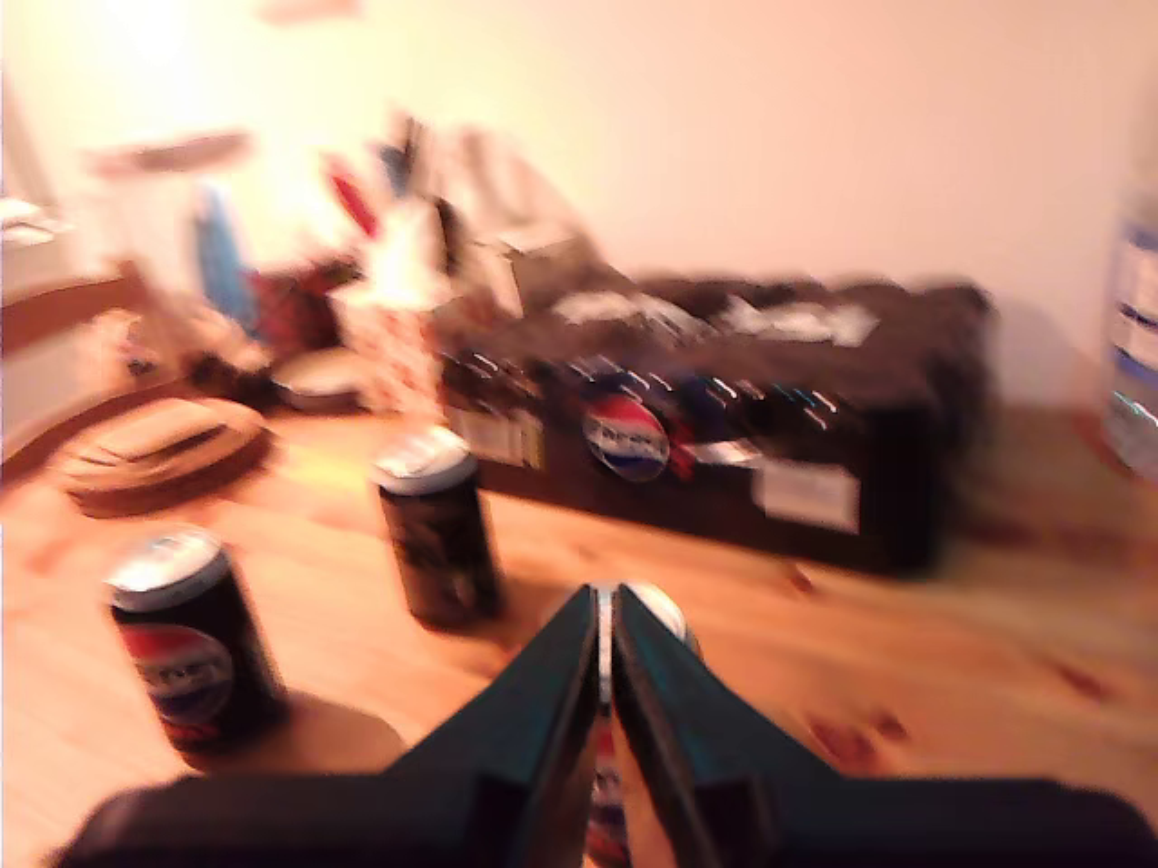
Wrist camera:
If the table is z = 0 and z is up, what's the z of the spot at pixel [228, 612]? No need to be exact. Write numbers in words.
eight centimetres

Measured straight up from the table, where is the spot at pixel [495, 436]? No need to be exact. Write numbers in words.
six centimetres

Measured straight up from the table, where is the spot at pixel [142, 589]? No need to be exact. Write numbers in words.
eleven centimetres

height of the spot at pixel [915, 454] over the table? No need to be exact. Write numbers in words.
nine centimetres

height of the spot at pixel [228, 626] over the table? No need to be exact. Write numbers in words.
eight centimetres

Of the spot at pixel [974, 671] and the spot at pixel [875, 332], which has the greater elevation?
the spot at pixel [875, 332]

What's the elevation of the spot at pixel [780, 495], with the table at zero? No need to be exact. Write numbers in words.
five centimetres

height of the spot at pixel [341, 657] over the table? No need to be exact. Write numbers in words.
zero centimetres

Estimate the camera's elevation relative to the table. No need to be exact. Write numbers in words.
thirty-three centimetres

